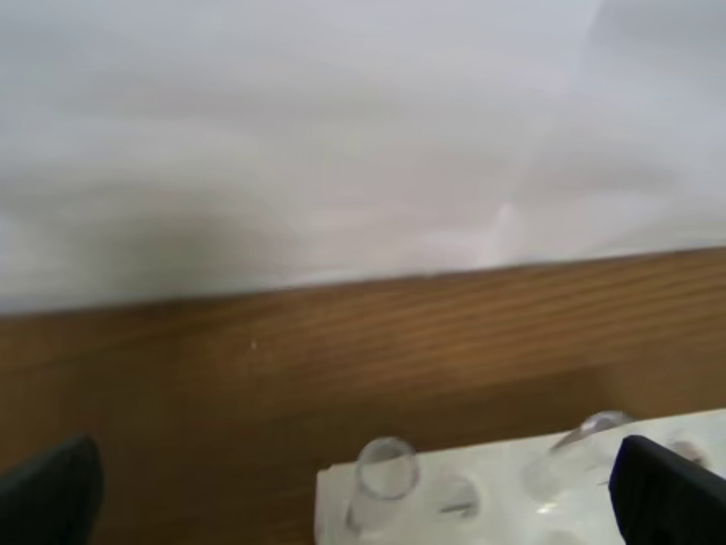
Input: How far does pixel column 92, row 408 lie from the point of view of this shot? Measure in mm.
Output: Approx. 271 mm
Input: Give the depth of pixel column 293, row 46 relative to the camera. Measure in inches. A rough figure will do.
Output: Approx. 8 in
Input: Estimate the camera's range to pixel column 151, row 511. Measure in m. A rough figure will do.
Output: Approx. 0.24 m
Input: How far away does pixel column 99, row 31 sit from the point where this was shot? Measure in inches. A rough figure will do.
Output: Approx. 7 in
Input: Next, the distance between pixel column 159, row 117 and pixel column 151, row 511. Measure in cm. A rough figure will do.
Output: Approx. 18 cm
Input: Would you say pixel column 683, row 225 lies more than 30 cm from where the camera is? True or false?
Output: True
